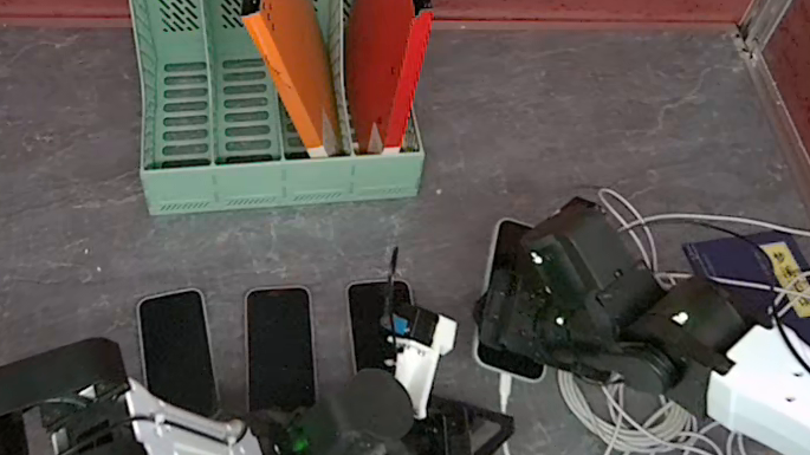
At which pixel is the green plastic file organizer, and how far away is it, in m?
(219, 131), 1.112 m
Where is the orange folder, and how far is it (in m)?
(283, 24), 0.858 m
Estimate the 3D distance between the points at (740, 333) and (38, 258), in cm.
74.3
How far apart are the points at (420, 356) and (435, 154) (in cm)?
38.2
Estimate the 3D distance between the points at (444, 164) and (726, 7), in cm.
52.5
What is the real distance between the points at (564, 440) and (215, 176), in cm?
46.3
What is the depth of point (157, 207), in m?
1.02
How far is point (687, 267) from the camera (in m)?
0.99
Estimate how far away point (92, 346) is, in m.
0.51
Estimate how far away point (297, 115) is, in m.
0.93
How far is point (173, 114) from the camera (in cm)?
112.6
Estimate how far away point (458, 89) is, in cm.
116.6
